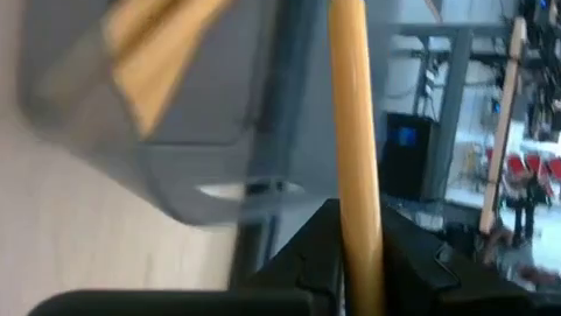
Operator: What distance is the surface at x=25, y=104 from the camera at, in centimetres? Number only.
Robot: 14.2
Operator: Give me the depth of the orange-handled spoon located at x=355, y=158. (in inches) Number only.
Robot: 3.3
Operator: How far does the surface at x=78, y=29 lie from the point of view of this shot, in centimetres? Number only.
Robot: 14.3
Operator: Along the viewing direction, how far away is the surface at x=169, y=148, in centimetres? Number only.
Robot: 19.4
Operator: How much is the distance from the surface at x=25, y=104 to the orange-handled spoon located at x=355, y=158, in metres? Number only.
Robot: 0.124
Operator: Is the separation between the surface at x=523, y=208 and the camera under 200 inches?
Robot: Yes.
